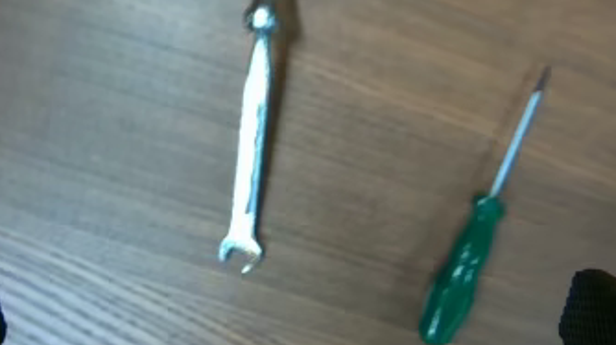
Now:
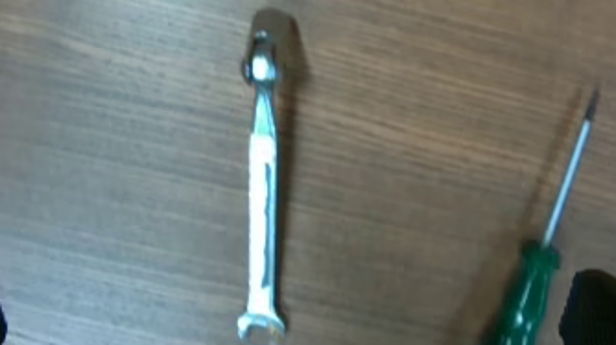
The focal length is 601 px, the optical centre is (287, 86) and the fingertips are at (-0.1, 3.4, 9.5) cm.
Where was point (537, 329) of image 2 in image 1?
[482, 266]
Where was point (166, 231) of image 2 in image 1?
[165, 160]
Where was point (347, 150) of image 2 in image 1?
[329, 102]
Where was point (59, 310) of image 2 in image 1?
[64, 223]
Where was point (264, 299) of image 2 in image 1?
[245, 227]
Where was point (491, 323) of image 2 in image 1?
[441, 263]
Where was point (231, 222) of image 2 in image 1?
[222, 156]
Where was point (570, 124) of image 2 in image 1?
[523, 95]
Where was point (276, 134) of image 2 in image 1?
[269, 81]
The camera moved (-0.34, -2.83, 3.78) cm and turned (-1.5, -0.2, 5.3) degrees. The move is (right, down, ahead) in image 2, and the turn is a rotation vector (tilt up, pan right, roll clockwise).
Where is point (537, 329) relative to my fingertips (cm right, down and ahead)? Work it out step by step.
Match in image 1: (482, 266)
Lens distortion: small
Corrected for the turn = (482, 266) rotated by (1.5, 0.2, -5.3) degrees = (498, 231)
Shift in y = 231 − 329 = -98 px
Pixels from centre = 231 − 86 = 145 px
Depth = (focal length × move down − pixels from centre × move ahead) / shift = (601 × (-2.83) − 145 × 3.78) / (-98) = (-1700.83 − 548.1) / (-98) = -2248.93 / (-98) = 22.9 cm
Right of the camera ≈ 9.7 cm
Down from the camera ≈ 9.4 cm
Offset = (right, down, depth) − fingertips = (9.7, 9.4, 22.9) − (-0.1, 3.4, 9.5) = (9.8, 6.0, 13.4) cm
Would closing now pinch that exact spot? no
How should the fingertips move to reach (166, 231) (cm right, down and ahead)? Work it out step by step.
Match in image 1: (165, 160)
Lens distortion: small
Corrected for the turn = (165, 160) rotated by (1.5, 0.2, -5.3) degrees = (174, 155)
Shift in y = 155 − 231 = -76 px
Pixels from centre = 155 − 86 = 69 px
Depth = (focal length × move down − pixels from centre × move ahead) / shift = (601 × (-2.83) − 69 × 3.78) / (-76) = (-1700.83 − 260.82) / (-76) = -1961.65 / (-76) = 25.8 cm
Right of the camera = (x − centre x) × depth / focal length = (166 − 287) × 25.8 / 601 = -5.2 cm
Down from the camera = (y − centre y) × depth / focal length = (231 − 86) × 25.8 / 601 = 6.2 cm
Offset = (right, down, depth) − fingertips = (-5.2, 6.2, 25.8) − (-0.1, 3.4, 9.5) = (-5.1, 2.8, 16.3) cm
Would closing now pinch that exact spot? no
